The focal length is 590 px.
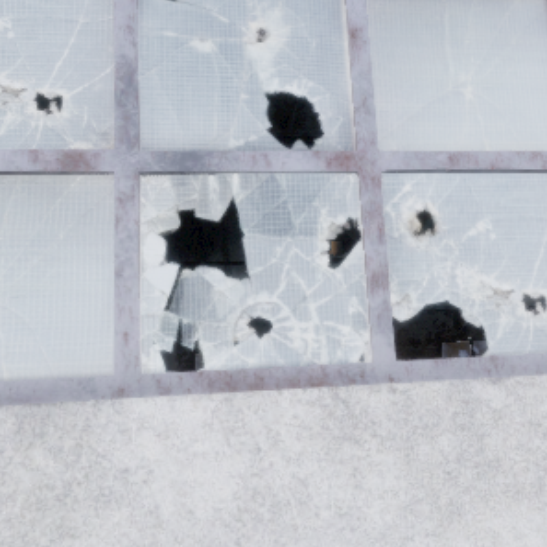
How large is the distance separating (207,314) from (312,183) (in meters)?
8.99

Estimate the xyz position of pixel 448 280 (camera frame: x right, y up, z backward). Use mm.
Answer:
(5039, -244, -16395)

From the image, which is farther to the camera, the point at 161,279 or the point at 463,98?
the point at 161,279

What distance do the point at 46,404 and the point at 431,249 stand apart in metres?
12.6

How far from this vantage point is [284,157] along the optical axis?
9.09 ft

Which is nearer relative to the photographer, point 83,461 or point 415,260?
point 83,461

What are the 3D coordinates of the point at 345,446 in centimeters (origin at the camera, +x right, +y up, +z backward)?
(31, -73, -240)

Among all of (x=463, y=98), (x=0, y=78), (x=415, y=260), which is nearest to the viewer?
(x=0, y=78)

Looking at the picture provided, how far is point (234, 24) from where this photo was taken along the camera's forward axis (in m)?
5.29

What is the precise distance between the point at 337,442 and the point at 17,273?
259 inches

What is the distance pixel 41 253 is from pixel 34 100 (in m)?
2.66

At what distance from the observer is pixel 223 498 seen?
92.1 inches

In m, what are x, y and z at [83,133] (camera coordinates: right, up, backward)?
(-2.36, 1.74, -7.89)

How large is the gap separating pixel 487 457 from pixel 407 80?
16.4 feet

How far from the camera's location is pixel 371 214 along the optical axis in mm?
2722

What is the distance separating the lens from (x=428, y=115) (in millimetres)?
7410

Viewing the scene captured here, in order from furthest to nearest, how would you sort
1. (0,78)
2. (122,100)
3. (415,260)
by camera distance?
(415,260), (0,78), (122,100)

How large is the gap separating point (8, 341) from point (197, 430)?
5853 millimetres

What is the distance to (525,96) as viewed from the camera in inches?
247

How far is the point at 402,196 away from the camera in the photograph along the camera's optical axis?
11.2 m

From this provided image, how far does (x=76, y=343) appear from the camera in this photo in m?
10.4

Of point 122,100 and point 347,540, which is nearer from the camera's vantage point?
point 347,540

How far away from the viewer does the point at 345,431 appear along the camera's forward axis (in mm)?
2418
